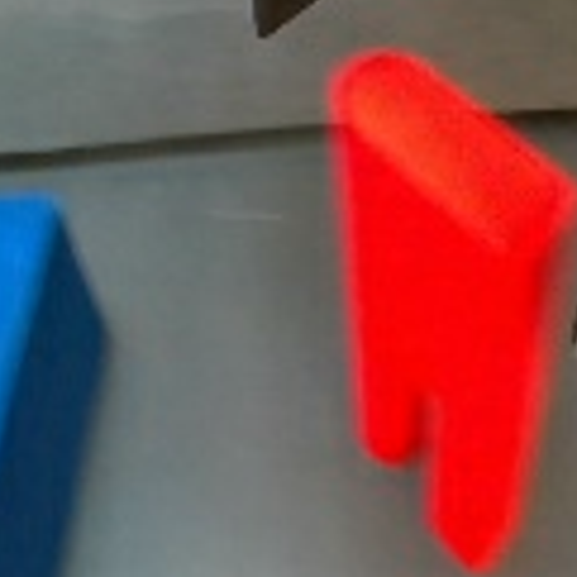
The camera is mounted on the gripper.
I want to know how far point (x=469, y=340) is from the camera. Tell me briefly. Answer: In this image, the depth of point (x=469, y=340) is roughly 15.3 centimeters.
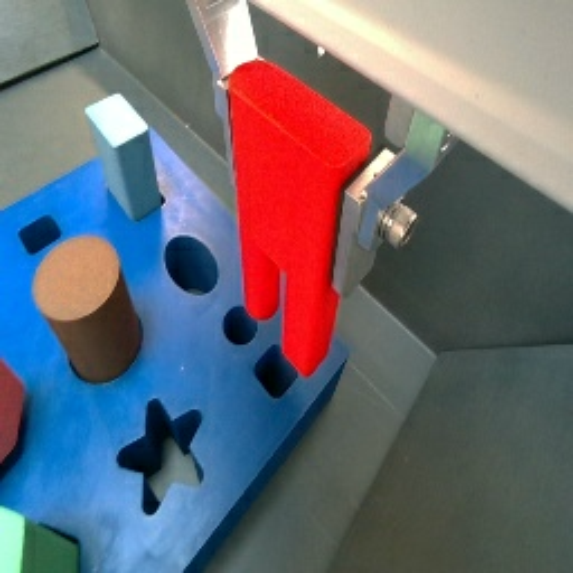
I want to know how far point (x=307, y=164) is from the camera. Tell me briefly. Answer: In this image, the depth of point (x=307, y=164) is roughly 10.7 centimeters.
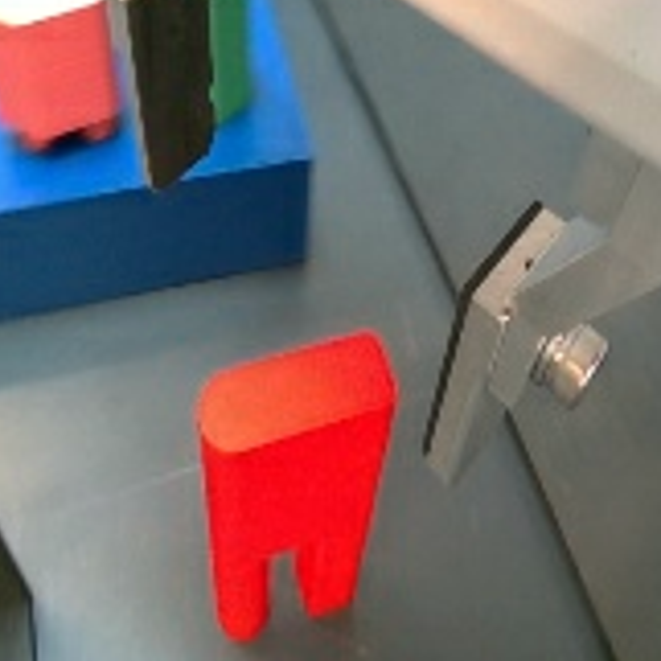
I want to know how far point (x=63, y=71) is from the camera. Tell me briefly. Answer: In this image, the depth of point (x=63, y=71) is roughly 26.1 centimeters.
